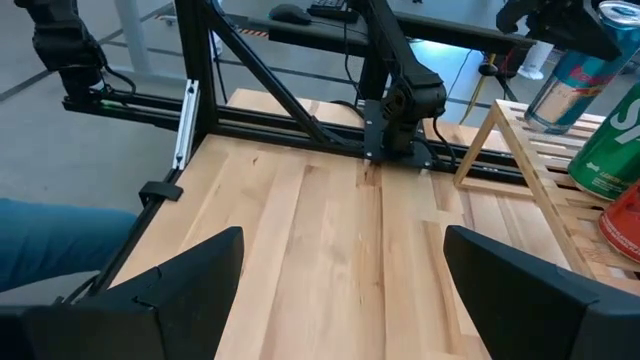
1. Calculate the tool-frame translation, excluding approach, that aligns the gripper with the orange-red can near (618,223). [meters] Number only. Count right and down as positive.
(+0.253, +0.076)
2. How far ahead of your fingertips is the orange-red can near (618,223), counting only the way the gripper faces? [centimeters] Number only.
15.4
